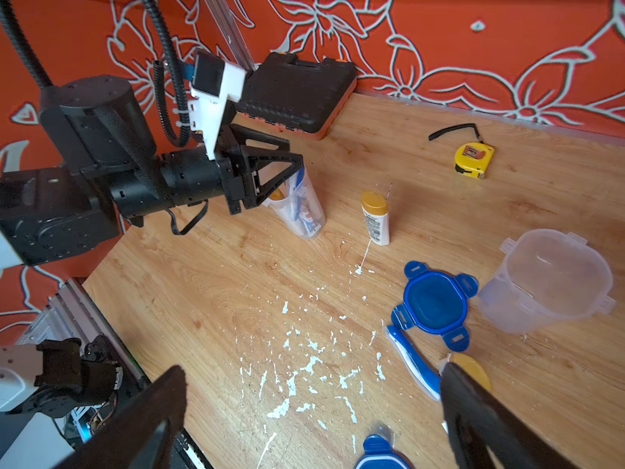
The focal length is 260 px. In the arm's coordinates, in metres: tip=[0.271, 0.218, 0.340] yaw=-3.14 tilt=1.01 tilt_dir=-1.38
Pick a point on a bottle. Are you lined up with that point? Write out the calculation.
Bottle: at (375, 207)
Where the gripper would land, going straight down: (380, 388)
Error right in the image ≈ 0.024 m
Error up in the image ≈ 0.197 m
Image right, in the arm's axes = (cos(yaw), sin(yaw)) = (cos(-3.14), sin(-3.14)) = (-1.000, -0.002)
Image up, in the arm's axes = (-sin(yaw), cos(yaw)) = (0.002, -1.000)
Move = error right × image right + error up × image up = 0.024 × (-1.000, -0.002) + 0.197 × (0.002, -1.000) = (-0.024, -0.197) m
Goal = tip + move = (0.271, 0.218) + (-0.024, -0.197) = (0.247, 0.021) m
Distance to move = √((-0.024)² + (-0.197)²) = 0.198 m
Lined up (within 0.02 m)? 0.198 ≥ 0.02, so no
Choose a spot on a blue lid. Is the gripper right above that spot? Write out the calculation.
Blue lid: at (381, 448)
Where the gripper would land, going straight down: (380, 388)
Error right in the image ≈ -0.006 m
Error up in the image ≈ -0.061 m
Image right, in the arm's axes = (cos(yaw), sin(yaw)) = (cos(-3.14), sin(-3.14)) = (-1.000, -0.002)
Image up, in the arm's axes = (-sin(yaw), cos(yaw)) = (0.002, -1.000)
Move = error right × image right + error up × image up = -0.006 × (-1.000, -0.002) + (-0.061) × (0.002, -1.000) = (0.006, 0.061) m
Goal = tip + move = (0.271, 0.218) + (0.006, 0.061) = (0.277, 0.279) m
Distance to move = √(0.006² + 0.061²) = 0.061 m
Lined up (within 0.02 m)? 0.061 ≥ 0.02, so no
